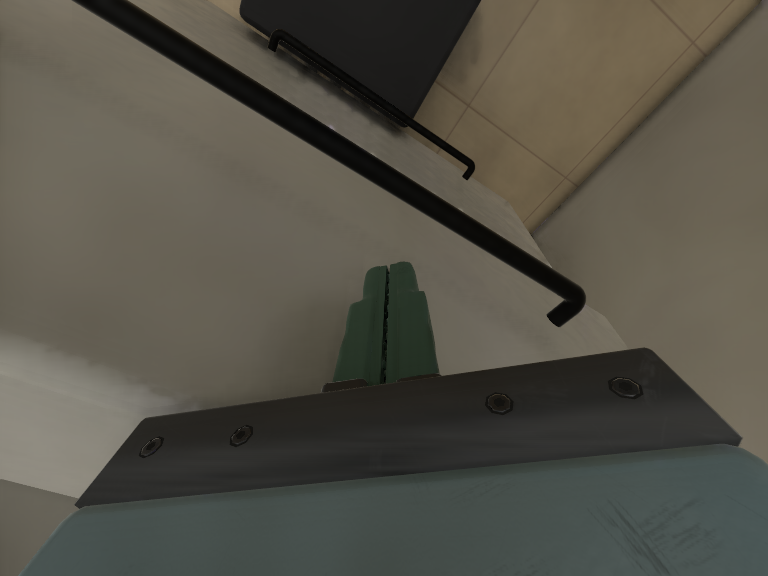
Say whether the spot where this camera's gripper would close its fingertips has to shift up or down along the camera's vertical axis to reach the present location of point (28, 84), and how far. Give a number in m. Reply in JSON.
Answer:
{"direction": "up", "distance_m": 0.110}

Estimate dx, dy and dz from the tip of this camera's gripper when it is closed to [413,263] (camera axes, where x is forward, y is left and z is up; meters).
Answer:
(0.115, -0.021, 0.018)

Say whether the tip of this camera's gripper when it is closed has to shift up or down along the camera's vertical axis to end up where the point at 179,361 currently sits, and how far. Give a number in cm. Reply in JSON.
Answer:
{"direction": "down", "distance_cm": 3.0}

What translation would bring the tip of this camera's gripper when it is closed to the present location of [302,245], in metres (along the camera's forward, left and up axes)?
(0.051, 0.057, 0.025)

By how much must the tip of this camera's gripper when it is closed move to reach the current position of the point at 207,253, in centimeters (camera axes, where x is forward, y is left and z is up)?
(0.5, 9.2, 1.4)

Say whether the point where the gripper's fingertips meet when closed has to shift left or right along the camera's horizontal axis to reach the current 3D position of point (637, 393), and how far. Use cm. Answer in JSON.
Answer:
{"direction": "right", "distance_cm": 3.7}

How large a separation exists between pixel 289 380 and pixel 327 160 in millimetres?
262

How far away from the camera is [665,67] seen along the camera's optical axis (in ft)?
2.490

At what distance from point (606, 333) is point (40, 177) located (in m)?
0.537

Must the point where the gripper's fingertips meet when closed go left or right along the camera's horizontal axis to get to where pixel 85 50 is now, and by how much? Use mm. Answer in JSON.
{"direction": "left", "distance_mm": 223}

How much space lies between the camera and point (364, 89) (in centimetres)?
59.4

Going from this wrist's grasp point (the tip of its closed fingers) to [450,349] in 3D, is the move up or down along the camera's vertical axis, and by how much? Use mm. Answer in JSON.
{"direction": "down", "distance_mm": 43}

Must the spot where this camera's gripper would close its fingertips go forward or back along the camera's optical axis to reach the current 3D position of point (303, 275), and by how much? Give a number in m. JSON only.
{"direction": "forward", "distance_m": 0.031}

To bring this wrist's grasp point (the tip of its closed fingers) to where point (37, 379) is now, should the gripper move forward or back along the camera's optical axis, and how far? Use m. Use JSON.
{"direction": "back", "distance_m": 0.056}

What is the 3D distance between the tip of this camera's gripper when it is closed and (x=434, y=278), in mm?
122

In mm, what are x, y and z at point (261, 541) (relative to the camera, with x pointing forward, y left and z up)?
(45, 17, -36)

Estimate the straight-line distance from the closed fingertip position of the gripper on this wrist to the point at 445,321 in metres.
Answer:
0.091

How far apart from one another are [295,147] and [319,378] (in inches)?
9.90

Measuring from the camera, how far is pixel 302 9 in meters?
0.607

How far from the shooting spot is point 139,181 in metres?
0.168
